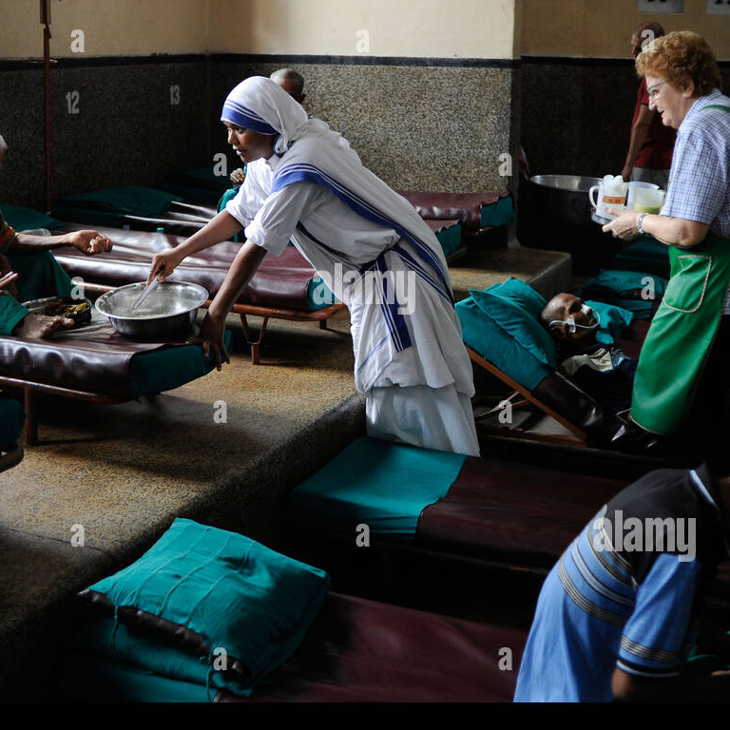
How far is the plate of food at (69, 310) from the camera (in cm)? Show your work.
Edges: (26, 308), (101, 314)
Real size ≈ 30.0 cm
Size in the image = √((101 − 26)² + (314 − 308)²) = 75 px
Focal length ≈ 1090 px
Depth = focal length × real size ÷ size in the image = 1090 × 30.0 ÷ 75 = 436.0 cm
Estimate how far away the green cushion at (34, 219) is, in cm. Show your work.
Edges: (2, 213), (61, 224)
Real size ≈ 32.5 cm
Size in the image = √((61 − 2)² + (224 − 213)²) = 60 px
Depth = focal length × real size ÷ size in the image = 1090 × 32.5 ÷ 60 = 590.4 cm
